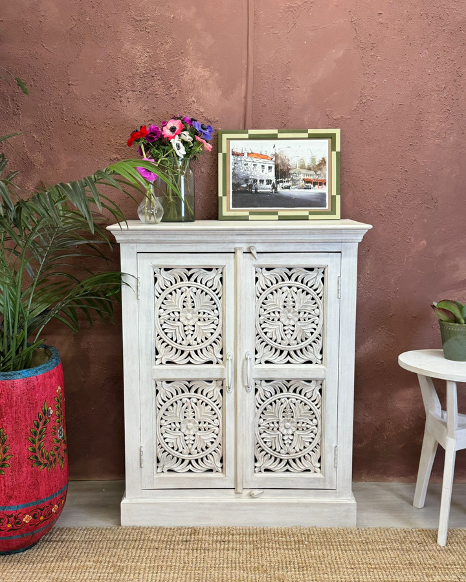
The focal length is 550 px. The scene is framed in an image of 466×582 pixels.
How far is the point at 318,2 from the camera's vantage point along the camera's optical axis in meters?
2.43

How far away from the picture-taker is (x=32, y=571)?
2014mm

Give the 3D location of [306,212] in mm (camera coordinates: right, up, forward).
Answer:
(325, 348, 2447)

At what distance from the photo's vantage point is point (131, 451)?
2.28 metres

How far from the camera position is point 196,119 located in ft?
8.06

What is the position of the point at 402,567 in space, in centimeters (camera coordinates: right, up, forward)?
(62, -102, 204)

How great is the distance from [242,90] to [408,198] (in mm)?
899

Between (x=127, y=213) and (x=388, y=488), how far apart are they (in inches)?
70.4

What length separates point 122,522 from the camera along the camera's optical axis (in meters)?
2.29

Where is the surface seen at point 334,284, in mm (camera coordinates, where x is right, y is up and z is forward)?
(407, 25, 2209)

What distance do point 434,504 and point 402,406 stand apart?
451 mm

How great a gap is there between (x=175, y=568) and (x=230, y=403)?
64cm

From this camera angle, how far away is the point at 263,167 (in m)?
2.47

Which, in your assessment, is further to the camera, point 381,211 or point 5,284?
point 381,211

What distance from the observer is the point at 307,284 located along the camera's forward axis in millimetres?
2225

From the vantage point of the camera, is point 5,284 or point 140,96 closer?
point 5,284

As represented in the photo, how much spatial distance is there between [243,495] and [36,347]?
1.04 m

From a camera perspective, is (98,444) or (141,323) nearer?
(141,323)

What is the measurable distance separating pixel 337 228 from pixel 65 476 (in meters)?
1.44

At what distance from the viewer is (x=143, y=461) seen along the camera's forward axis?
7.48 ft

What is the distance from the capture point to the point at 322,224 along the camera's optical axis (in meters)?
2.17
